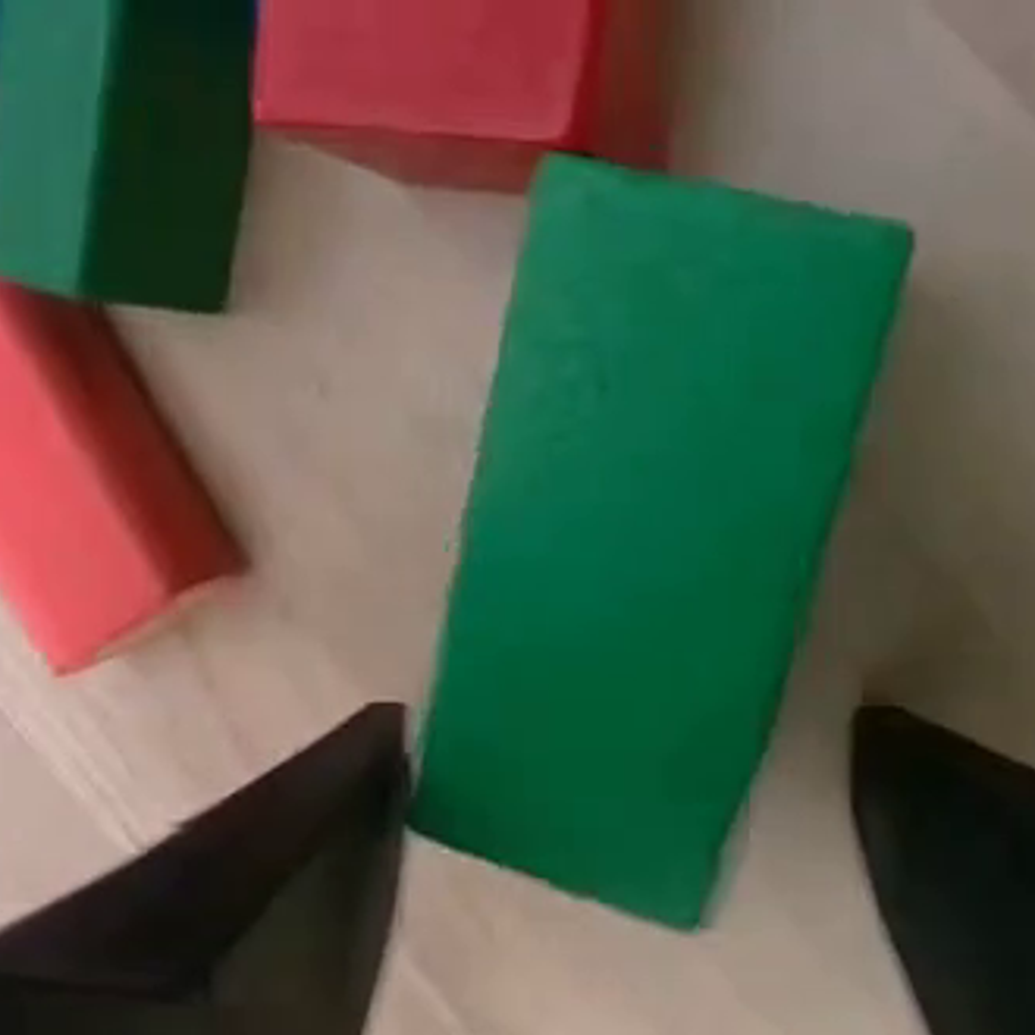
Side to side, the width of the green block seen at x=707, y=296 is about 2.8 centimeters.
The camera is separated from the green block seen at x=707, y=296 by 7.5 centimeters.
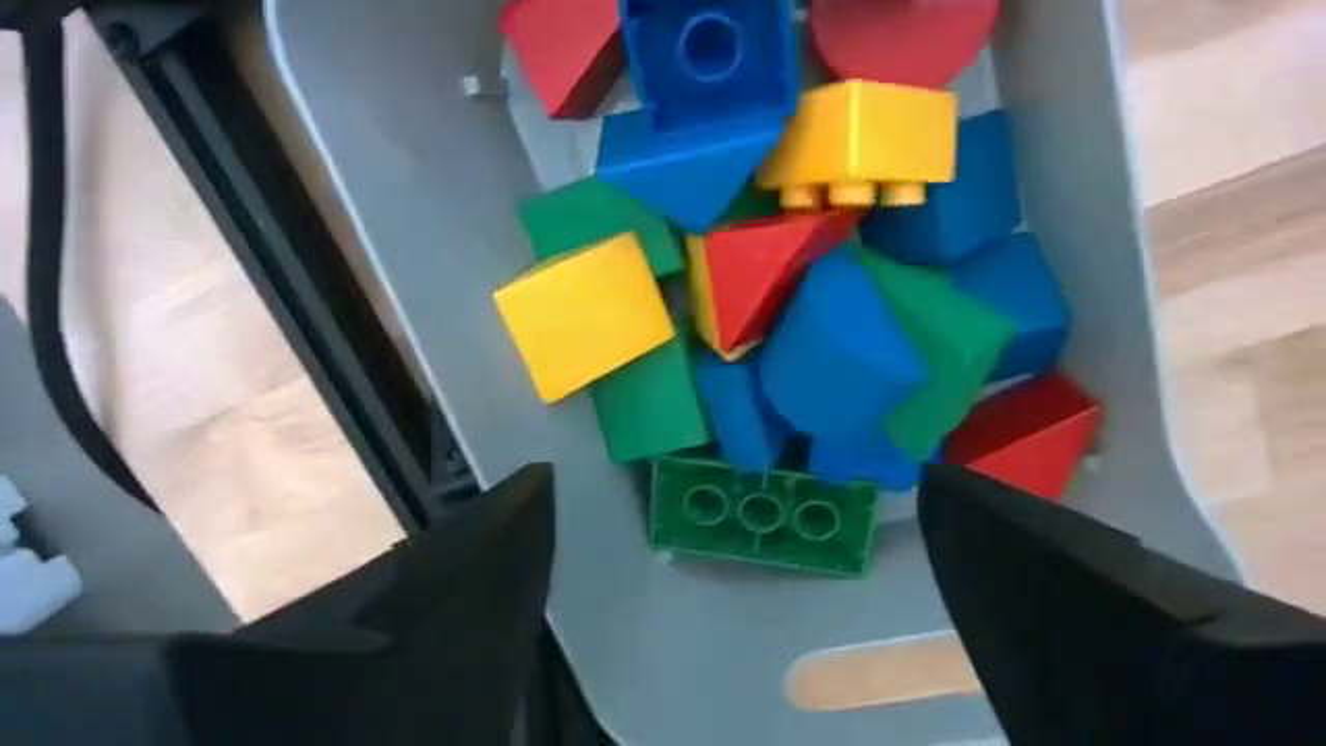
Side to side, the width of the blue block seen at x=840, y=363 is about 3.5 centimeters.
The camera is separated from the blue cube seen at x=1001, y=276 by 17.2 centimeters.
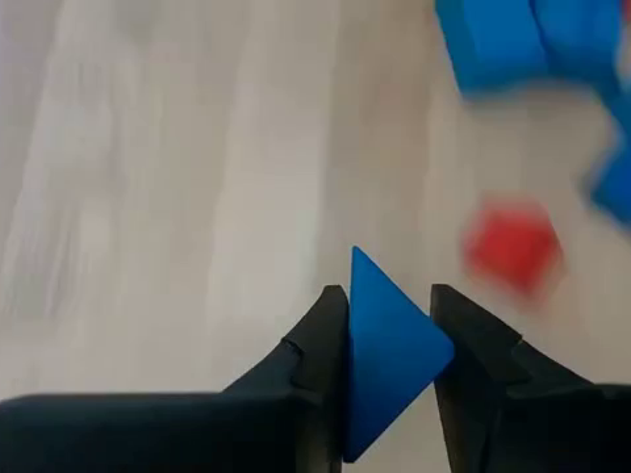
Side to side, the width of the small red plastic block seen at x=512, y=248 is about 3.8 centimeters.
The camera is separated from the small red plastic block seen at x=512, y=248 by 19.1 centimeters.
